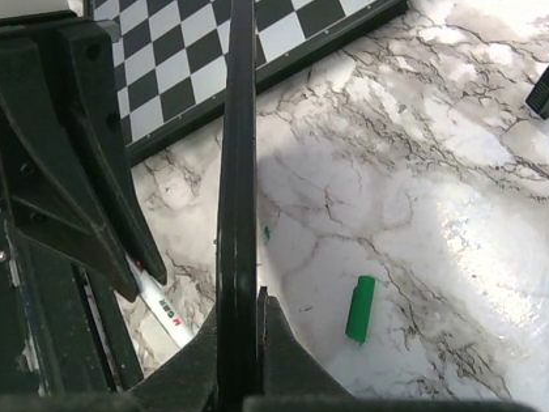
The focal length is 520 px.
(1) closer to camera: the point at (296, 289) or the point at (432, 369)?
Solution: point at (432, 369)
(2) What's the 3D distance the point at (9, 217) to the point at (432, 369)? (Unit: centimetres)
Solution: 24.6
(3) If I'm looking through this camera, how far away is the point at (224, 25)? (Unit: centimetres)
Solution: 46.8
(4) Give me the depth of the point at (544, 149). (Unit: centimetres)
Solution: 31.2
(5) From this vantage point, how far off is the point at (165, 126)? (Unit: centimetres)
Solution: 45.4
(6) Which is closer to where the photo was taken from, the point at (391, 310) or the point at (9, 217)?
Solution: point at (9, 217)
